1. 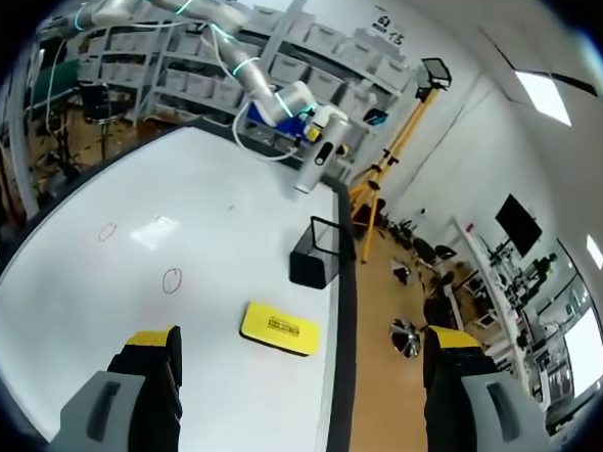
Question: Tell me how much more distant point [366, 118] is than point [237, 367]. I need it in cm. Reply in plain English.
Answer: 146.4 centimeters behind.

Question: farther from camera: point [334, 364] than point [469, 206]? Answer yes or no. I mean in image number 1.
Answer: no

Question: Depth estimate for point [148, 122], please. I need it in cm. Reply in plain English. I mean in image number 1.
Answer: Approximately 161.8 centimeters.

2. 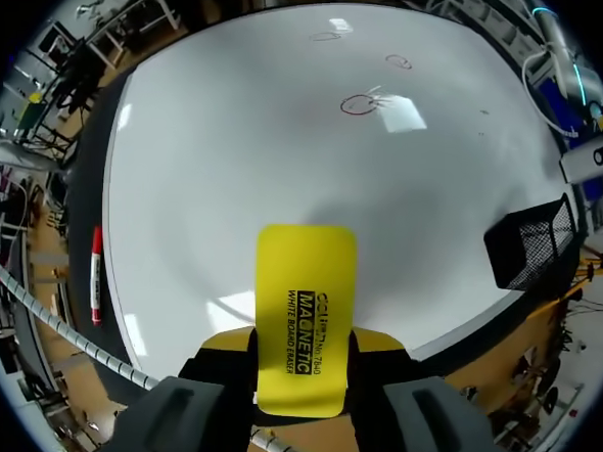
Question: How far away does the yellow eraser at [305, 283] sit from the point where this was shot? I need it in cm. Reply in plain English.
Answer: Approximately 9.3 centimeters.

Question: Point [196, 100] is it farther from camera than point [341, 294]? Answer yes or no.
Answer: yes

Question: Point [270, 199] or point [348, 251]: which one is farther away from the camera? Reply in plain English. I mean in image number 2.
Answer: Point [270, 199] is the farther one.

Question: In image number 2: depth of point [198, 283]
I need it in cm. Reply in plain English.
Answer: 18.2 centimeters or so.

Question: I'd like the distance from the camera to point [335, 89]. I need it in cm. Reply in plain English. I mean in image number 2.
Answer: Roughly 20.8 centimeters.

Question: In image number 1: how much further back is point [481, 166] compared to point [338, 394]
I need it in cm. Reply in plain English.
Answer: Approximately 183.0 centimeters.

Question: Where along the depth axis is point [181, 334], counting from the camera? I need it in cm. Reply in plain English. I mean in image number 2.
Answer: The depth is 17.5 centimeters.

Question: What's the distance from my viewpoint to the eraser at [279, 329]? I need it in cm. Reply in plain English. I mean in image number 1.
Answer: Roughly 26.5 centimeters from the viewpoint.

